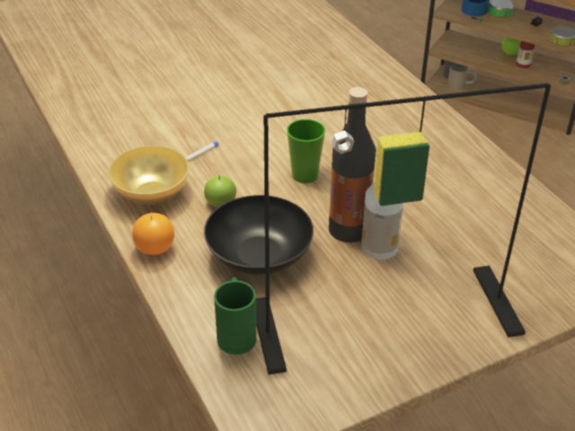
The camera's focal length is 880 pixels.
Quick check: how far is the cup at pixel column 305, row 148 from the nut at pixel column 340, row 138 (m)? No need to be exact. ~0.5 meters.
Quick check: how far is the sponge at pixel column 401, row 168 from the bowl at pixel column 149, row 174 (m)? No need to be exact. ~0.7 meters.
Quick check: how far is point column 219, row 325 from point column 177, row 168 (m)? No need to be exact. ~0.5 meters.
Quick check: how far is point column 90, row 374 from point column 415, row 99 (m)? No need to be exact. ~1.4 meters.
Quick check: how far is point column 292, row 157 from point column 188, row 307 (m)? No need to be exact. ~0.4 meters.
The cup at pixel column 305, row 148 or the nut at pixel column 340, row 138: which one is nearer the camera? The nut.
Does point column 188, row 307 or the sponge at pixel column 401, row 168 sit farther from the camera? Point column 188, row 307.
